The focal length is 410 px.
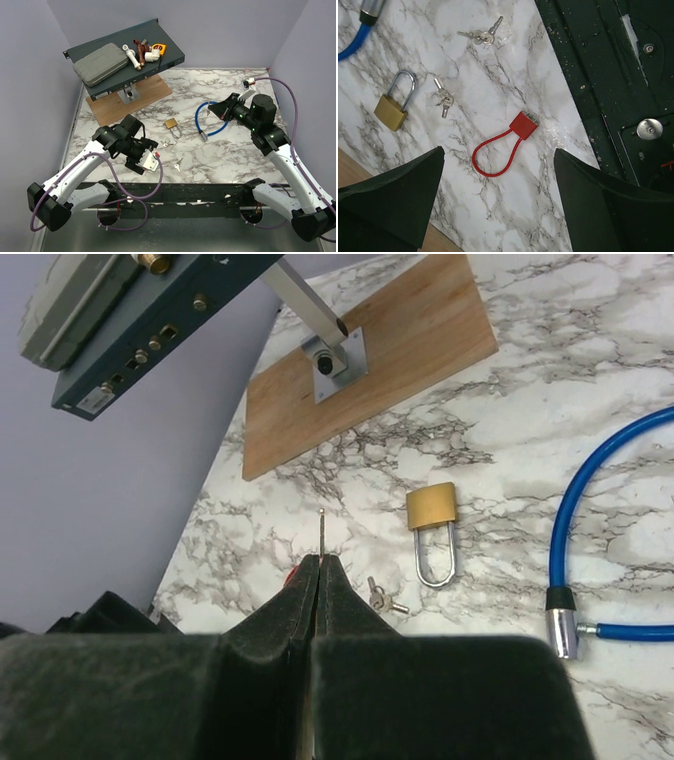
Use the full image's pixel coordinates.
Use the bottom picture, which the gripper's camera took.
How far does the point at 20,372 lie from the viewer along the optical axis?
0.62m

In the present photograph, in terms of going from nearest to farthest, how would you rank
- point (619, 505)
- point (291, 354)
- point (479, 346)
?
1. point (619, 505)
2. point (479, 346)
3. point (291, 354)

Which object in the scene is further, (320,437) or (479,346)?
(320,437)

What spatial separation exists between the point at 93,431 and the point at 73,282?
1.231ft

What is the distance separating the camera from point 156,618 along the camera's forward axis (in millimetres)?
761

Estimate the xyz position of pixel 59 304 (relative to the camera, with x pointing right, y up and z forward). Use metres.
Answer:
(-0.271, 0.197, 0.394)

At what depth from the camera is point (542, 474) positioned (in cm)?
41.0

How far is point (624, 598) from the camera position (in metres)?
0.34

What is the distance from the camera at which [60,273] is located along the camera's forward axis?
0.40 meters

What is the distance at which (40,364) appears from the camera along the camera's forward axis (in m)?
0.44

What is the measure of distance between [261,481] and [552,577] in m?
0.47

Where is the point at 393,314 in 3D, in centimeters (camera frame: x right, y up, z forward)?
(7.9, 28.8, 60.9)

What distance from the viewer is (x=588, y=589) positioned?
1.158 feet

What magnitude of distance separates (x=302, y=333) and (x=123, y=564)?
1.818 ft

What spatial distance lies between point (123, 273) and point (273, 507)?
1.184ft

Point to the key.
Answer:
(322, 530)

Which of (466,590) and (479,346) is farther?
(479,346)

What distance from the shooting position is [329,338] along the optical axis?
579 millimetres

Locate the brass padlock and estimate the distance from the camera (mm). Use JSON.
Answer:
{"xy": [432, 507], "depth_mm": 458}
